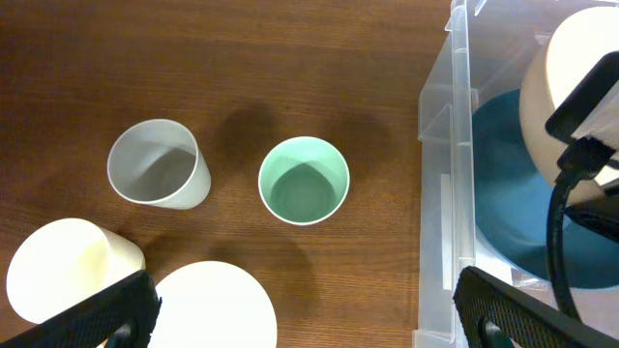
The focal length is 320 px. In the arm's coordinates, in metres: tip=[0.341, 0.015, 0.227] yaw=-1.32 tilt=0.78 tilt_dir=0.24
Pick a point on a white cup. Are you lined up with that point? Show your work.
White cup: at (158, 170)
Where the gripper would land if it went straight down: (305, 282)
Error right in the picture ≈ -0.158 m
Error up in the picture ≈ 0.111 m
Picture right, in the arm's axes = (cos(yaw), sin(yaw)) = (cos(-1.32), sin(-1.32)) = (0.248, -0.969)
Picture up, in the arm's axes = (-sin(yaw), cos(yaw)) = (0.969, 0.248)
Move = error right * picture right + error up * picture up = -0.158 * (0.248, -0.969) + 0.111 * (0.969, 0.248) = (0.068, 0.181) m
Target = tip + move = (0.341, 0.015) + (0.068, 0.181) = (0.409, 0.196) m
Length of the move = sqrt(0.068^2 + 0.181^2) = 0.193 m
Lined up (within 0.02 m)? 0.193 >= 0.02, so no
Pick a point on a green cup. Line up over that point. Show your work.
Green cup: at (304, 178)
Where the gripper would land if it went straight down: (305, 282)
Error right in the picture ≈ -0.002 m
Error up in the picture ≈ 0.108 m
Picture right, in the arm's axes = (cos(yaw), sin(yaw)) = (cos(-1.32), sin(-1.32)) = (0.248, -0.969)
Picture up, in the arm's axes = (-sin(yaw), cos(yaw)) = (0.969, 0.248)
Move = error right * picture right + error up * picture up = -0.002 * (0.248, -0.969) + 0.108 * (0.969, 0.248) = (0.104, 0.029) m
Target = tip + move = (0.341, 0.015) + (0.104, 0.029) = (0.445, 0.044) m
Length of the move = sqrt(0.104^2 + 0.029^2) = 0.108 m
Lined up before moving (within 0.02 m)? 0.108 >= 0.02, so no
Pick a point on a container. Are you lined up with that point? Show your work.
Container: at (499, 29)
Where the gripper would land if it went straight down: (305, 282)
Error right in the picture ≈ 0.178 m
Error up in the picture ≈ 0.224 m
Picture right, in the arm's axes = (cos(yaw), sin(yaw)) = (cos(-1.32), sin(-1.32)) = (0.248, -0.969)
Picture up, in the arm's axes = (-sin(yaw), cos(yaw)) = (0.969, 0.248)
Move = error right * picture right + error up * picture up = 0.178 * (0.248, -0.969) + 0.224 * (0.969, 0.248) = (0.261, -0.117) m
Target = tip + move = (0.341, 0.015) + (0.261, -0.117) = (0.602, -0.102) m
Length of the move = sqrt(0.261^2 + (-0.117)^2) = 0.286 m
Lined up (within 0.02 m)? 0.286 >= 0.02, so no
